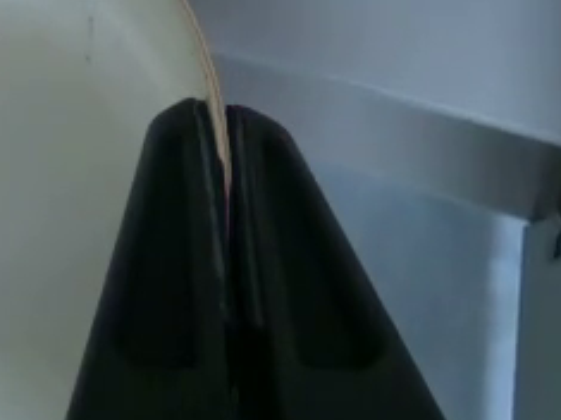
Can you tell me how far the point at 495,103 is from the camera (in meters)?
0.50

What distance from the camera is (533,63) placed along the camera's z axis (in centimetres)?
50.0

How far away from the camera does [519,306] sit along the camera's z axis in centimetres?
82.1

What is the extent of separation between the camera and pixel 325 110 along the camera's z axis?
765 mm

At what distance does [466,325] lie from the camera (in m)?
0.85

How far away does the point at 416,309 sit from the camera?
0.85 meters

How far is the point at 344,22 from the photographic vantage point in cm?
50.7

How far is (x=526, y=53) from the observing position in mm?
500

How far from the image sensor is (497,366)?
843 millimetres
